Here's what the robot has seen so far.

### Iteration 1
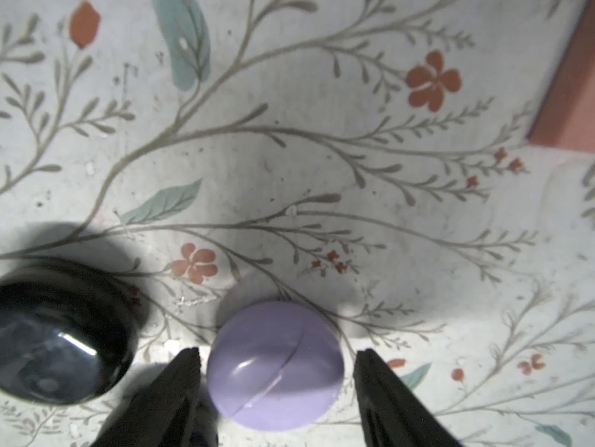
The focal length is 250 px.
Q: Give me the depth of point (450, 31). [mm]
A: 68 mm
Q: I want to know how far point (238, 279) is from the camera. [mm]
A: 90 mm

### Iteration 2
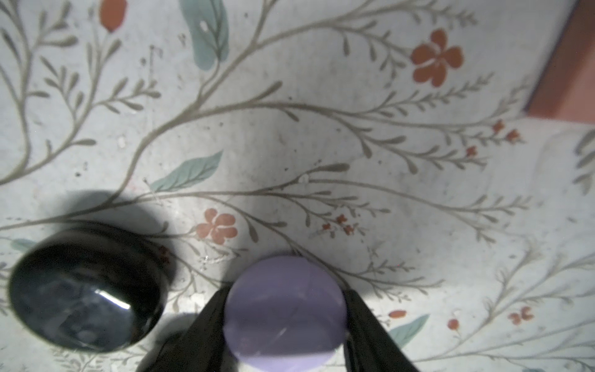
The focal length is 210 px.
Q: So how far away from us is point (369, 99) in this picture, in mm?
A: 66 mm
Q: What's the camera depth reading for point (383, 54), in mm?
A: 61 mm
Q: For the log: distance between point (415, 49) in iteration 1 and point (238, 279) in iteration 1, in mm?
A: 85 mm
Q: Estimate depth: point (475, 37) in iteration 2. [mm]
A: 60 mm
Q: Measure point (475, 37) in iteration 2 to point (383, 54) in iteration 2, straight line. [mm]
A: 26 mm
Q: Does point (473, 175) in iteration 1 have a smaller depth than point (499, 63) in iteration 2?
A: no
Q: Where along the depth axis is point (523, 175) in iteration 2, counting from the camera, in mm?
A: 76 mm
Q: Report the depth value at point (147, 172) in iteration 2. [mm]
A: 74 mm
